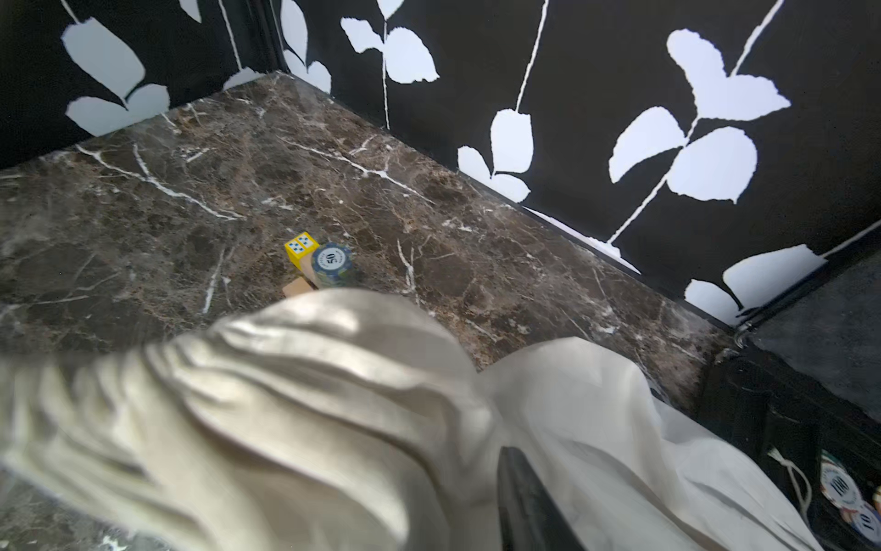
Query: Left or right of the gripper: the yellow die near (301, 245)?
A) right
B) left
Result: B) left
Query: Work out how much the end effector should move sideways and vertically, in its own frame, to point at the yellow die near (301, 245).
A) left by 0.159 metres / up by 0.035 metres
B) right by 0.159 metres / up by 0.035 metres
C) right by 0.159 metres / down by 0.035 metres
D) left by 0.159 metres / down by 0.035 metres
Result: D) left by 0.159 metres / down by 0.035 metres
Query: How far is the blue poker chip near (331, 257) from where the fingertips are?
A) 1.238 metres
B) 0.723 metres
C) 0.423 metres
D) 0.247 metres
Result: D) 0.247 metres
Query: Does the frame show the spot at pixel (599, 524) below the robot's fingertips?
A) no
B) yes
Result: B) yes
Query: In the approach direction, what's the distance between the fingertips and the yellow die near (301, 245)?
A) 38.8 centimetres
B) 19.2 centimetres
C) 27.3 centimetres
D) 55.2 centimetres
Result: C) 27.3 centimetres
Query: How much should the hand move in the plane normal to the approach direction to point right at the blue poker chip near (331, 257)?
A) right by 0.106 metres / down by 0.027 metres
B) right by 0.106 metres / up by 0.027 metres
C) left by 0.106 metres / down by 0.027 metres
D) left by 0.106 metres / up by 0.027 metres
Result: C) left by 0.106 metres / down by 0.027 metres
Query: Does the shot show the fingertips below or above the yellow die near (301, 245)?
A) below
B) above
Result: A) below
